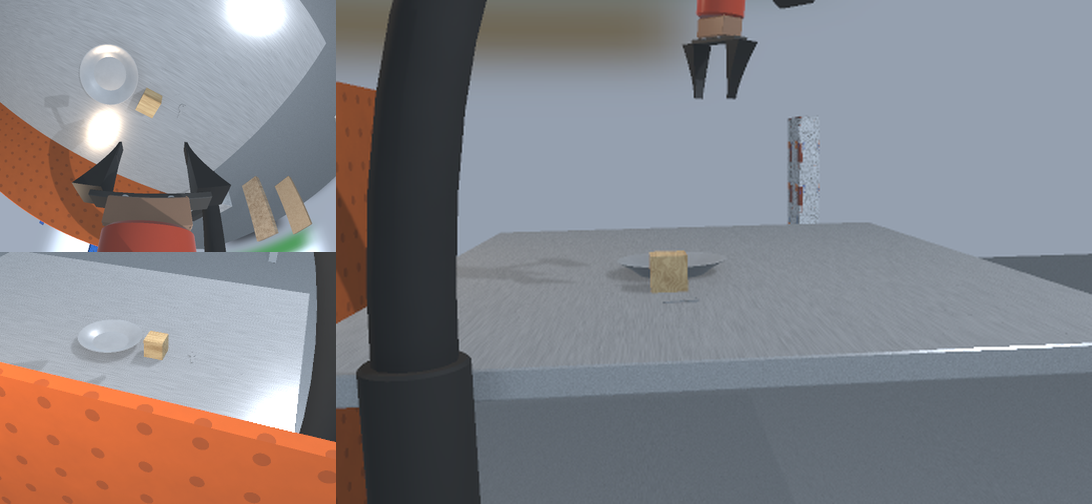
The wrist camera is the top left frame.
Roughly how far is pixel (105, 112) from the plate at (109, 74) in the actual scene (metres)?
0.127 metres.
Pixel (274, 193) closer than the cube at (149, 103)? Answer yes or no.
No.
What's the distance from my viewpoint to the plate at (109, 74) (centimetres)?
37.9 centimetres.
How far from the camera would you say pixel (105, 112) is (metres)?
0.451 metres.
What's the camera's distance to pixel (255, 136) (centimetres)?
131.6 centimetres.
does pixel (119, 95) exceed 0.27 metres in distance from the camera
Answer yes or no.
Yes.
